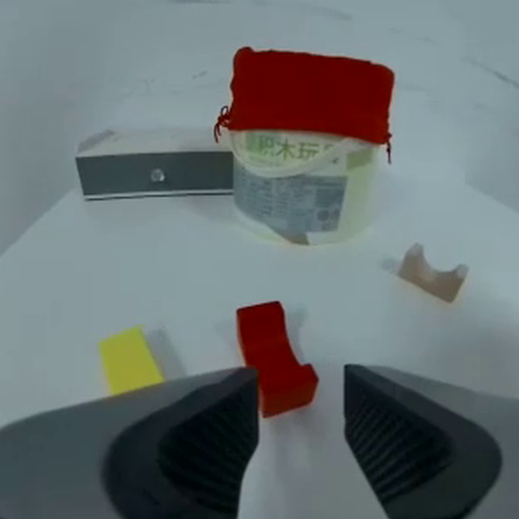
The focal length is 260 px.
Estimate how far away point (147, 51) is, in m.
0.351
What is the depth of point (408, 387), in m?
0.071
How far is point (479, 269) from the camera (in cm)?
28.4
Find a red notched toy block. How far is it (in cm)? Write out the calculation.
Location: (274, 356)
Edges: (258, 305), (294, 409)
Apparent span = sqrt((294 - 258)^2 + (409 - 305)^2) = 110 px
Actual span: about 6.5 cm
Distance = focal length * actual span / apparent span = 260 * 6.5 / 110 = 15.4 cm
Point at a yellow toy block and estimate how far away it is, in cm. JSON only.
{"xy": [133, 359], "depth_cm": 13.3}
